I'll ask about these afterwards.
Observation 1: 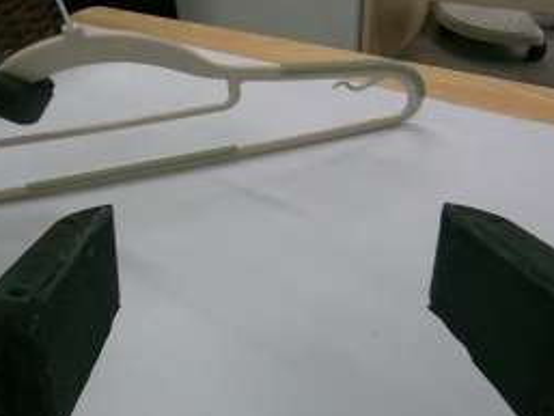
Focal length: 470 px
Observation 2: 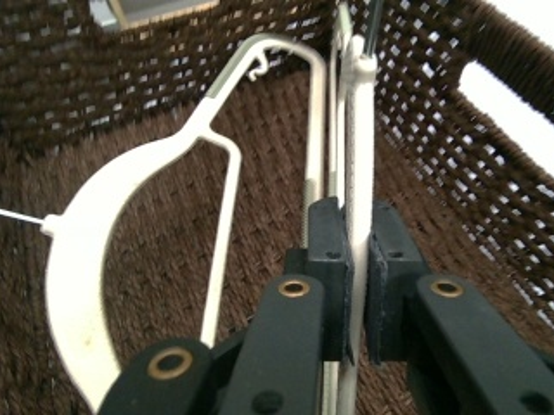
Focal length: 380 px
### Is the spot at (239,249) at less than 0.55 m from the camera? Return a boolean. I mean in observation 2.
true

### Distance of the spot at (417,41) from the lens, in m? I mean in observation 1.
about 1.868 m

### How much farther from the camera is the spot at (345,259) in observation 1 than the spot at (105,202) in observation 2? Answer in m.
0.092 m

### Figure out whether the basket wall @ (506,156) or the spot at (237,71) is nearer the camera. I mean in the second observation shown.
the basket wall @ (506,156)

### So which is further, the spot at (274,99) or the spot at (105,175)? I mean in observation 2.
the spot at (274,99)

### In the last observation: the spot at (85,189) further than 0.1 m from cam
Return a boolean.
true

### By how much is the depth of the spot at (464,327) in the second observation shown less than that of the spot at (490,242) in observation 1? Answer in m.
0.028 m

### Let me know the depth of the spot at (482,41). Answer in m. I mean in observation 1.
about 1.823 m

